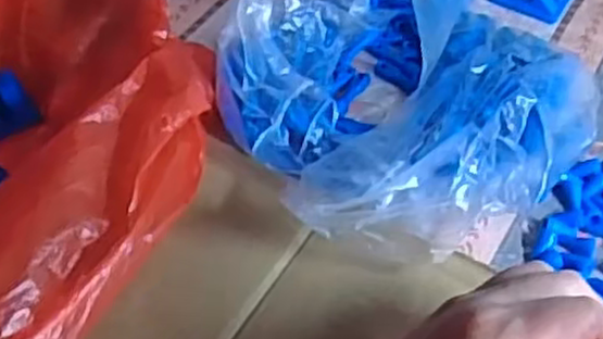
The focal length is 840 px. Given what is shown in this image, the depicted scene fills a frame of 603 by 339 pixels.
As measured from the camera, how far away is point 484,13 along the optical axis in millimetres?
508

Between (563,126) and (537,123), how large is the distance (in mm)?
32

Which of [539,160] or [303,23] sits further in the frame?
[303,23]

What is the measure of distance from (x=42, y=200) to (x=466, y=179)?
0.188 m

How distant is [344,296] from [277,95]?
0.364 feet

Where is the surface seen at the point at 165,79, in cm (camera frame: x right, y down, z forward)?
(-6.7, -4.4, 41.9)

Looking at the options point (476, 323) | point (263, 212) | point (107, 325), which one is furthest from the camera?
point (263, 212)

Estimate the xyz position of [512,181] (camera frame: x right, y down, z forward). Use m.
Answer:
(0.097, 0.006, 0.379)

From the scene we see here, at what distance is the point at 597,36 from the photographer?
1.671 feet

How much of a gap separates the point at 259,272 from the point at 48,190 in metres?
0.100

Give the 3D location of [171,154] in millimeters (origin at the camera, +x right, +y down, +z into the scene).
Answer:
(-61, -7, 397)

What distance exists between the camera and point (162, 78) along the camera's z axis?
0.420 meters

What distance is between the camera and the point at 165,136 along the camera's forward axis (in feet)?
1.304

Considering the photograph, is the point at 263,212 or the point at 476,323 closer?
the point at 476,323

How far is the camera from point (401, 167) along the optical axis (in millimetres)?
396

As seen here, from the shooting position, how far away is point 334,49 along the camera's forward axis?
47.0cm

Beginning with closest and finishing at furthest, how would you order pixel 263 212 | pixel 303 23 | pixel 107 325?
pixel 107 325, pixel 263 212, pixel 303 23

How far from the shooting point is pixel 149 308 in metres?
0.375

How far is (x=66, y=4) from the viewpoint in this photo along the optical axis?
50.3cm

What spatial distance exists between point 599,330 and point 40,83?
321 mm

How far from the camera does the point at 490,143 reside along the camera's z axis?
1.277ft

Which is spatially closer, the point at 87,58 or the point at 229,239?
the point at 229,239

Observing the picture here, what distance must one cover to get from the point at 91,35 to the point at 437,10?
0.195 metres
